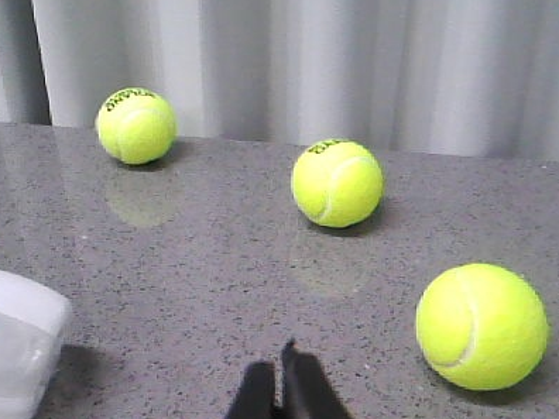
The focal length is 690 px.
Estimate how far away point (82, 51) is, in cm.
67.3
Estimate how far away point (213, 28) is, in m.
0.63
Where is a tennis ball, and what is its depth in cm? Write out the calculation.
Position in the image: (480, 313)
Opposite edges: (453, 383), (509, 271)
Span in the image = sqrt((509 - 453)^2 + (383 - 271)^2) = 125 px
True span: about 6.4 cm
Depth = focal length * true span / span in the image = 690 * 6.4 / 125 = 35.3 cm
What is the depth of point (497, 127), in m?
0.64
